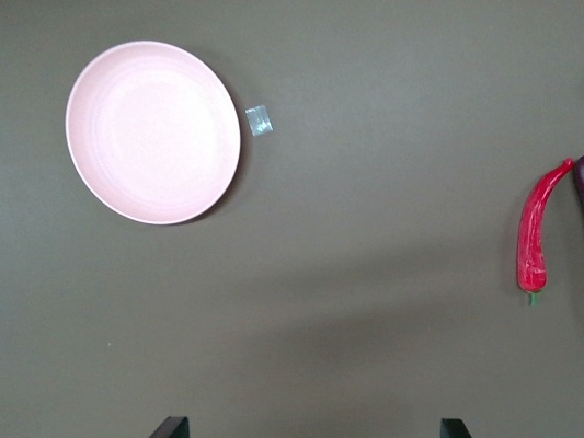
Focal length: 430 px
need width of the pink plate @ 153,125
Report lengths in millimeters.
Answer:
192 millimeters
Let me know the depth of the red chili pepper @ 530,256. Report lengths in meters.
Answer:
0.498 meters
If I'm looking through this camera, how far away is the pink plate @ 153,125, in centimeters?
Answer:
48.5 centimeters
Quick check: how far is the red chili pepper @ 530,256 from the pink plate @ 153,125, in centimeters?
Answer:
46.3 centimeters
